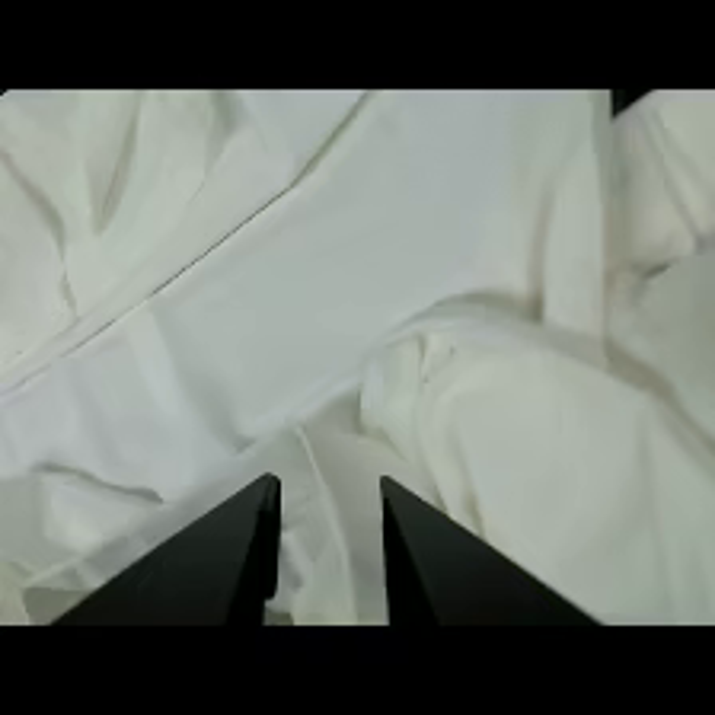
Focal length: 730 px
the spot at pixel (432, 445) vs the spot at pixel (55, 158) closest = spot at pixel (432, 445)
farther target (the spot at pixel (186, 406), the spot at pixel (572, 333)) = spot at pixel (186, 406)
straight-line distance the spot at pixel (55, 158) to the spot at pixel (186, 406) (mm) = 177
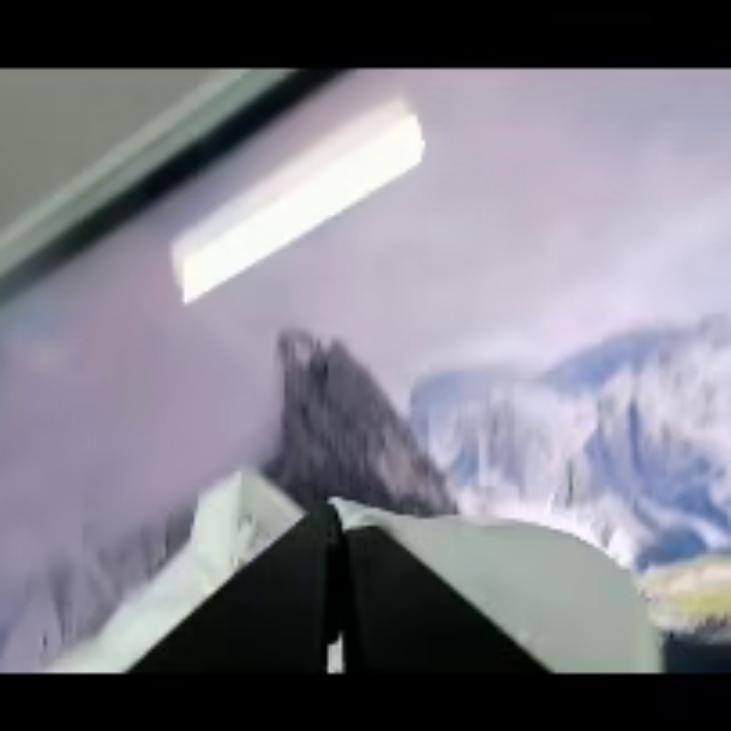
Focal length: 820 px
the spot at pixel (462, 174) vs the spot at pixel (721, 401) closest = spot at pixel (721, 401)
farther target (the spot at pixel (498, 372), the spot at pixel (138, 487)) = spot at pixel (138, 487)
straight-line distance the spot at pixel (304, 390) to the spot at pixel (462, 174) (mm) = 229
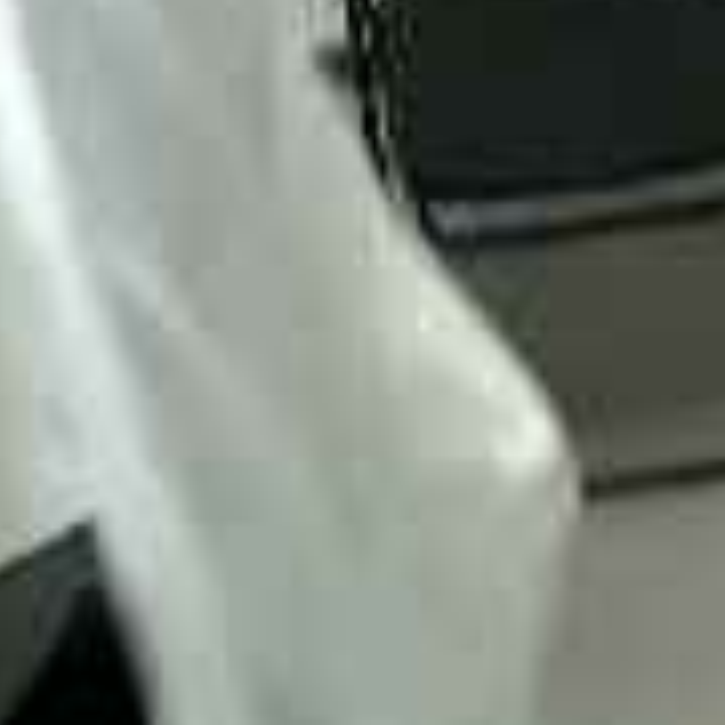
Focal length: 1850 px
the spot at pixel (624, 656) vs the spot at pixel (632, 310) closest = spot at pixel (624, 656)
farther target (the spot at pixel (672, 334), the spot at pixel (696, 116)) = spot at pixel (672, 334)
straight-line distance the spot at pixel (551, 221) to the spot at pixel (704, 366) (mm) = 402
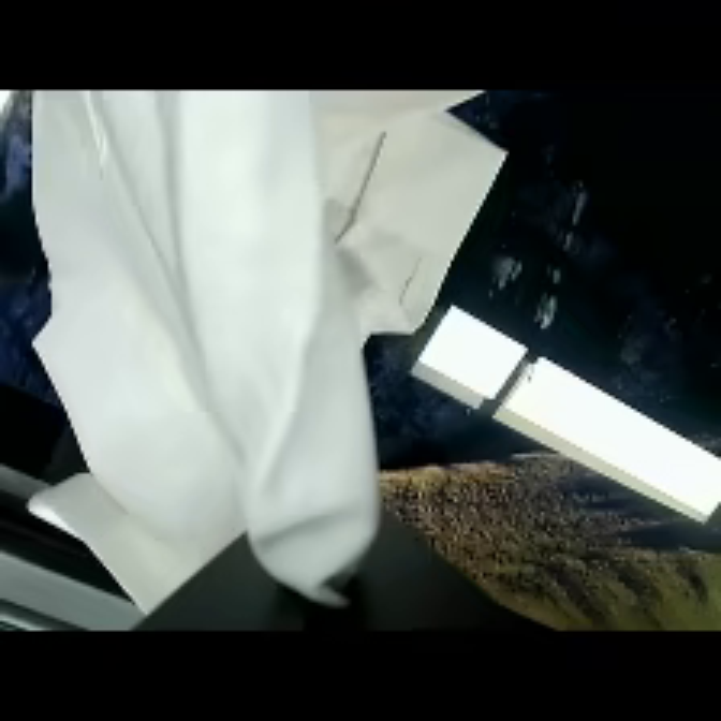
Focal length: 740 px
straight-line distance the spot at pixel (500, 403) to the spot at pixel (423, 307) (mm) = 74
